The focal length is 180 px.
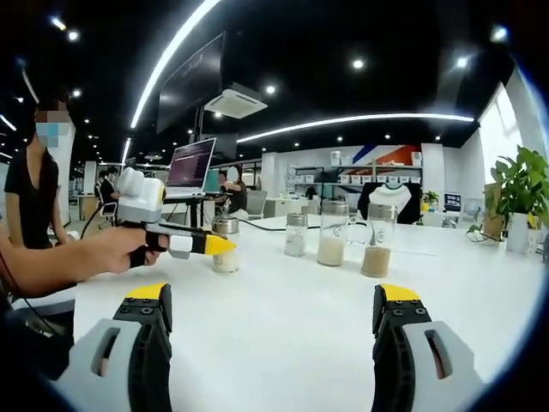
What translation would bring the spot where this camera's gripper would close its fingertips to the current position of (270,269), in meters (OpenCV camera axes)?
(-0.016, 0.057, 0.177)

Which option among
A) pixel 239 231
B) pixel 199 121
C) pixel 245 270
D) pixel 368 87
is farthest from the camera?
pixel 368 87

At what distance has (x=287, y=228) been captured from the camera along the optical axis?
1.250 feet

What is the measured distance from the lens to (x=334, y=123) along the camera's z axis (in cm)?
444.7

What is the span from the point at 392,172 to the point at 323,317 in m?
5.182

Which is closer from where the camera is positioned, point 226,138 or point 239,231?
point 239,231

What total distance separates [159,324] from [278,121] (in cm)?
502.9

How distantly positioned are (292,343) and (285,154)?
20.357 ft

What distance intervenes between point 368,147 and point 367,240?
559.9cm

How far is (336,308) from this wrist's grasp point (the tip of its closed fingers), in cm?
10.9

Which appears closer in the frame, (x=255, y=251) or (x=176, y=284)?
(x=176, y=284)

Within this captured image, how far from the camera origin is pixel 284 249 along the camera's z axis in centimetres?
42.9

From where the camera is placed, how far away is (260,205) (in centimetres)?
264.4

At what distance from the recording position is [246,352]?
0.115 metres

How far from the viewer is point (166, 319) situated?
0.080 m

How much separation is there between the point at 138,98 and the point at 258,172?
441.9cm

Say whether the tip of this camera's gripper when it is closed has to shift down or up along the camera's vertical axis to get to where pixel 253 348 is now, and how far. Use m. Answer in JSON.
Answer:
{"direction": "down", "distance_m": 0.068}

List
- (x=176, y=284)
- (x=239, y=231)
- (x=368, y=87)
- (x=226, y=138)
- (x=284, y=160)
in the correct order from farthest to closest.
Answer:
1. (x=284, y=160)
2. (x=368, y=87)
3. (x=226, y=138)
4. (x=239, y=231)
5. (x=176, y=284)

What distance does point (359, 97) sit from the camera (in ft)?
9.621

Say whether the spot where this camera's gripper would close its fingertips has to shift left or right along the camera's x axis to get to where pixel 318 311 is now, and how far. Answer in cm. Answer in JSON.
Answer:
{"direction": "right", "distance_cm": 4.2}

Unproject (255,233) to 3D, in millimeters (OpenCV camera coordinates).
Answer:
(-59, 91, 586)

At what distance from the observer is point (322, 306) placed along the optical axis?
0.622 ft

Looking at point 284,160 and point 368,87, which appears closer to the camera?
point 368,87

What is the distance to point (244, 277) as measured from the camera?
0.877ft

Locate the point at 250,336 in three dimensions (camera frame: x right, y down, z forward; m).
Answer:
(-0.021, 0.122, 0.137)

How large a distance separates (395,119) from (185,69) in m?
4.787

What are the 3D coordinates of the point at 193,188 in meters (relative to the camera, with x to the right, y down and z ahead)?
(-0.335, -0.074, 0.709)
